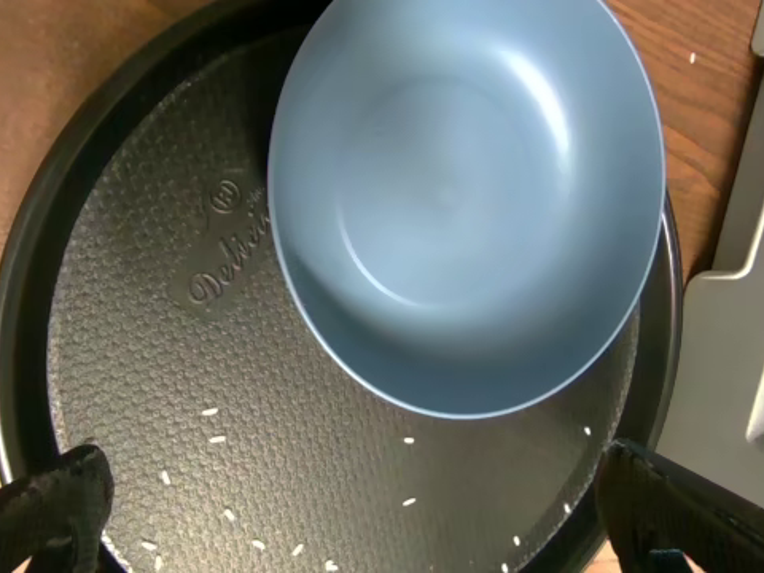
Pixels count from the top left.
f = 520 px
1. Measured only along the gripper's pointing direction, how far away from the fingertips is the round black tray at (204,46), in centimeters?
It's 15.7cm.
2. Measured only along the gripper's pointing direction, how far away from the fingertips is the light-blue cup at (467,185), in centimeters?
It's 19.3cm.
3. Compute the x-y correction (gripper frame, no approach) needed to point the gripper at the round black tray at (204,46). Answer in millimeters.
The gripper should go 60mm to the left and 68mm up.
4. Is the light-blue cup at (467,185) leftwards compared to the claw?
no
